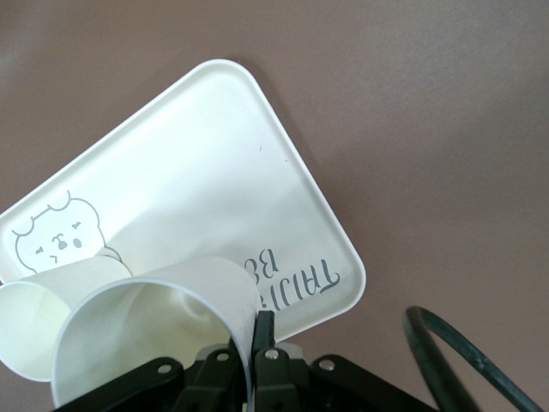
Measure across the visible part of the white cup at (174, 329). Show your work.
True size ≈ 7.4 cm
Endpoints: (59, 336), (253, 325)
Size in pixels = √((253 − 59)² + (336 − 325)²) = 194 px
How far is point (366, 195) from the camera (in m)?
0.26
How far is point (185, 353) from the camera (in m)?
0.19
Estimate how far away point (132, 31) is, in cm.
26.4
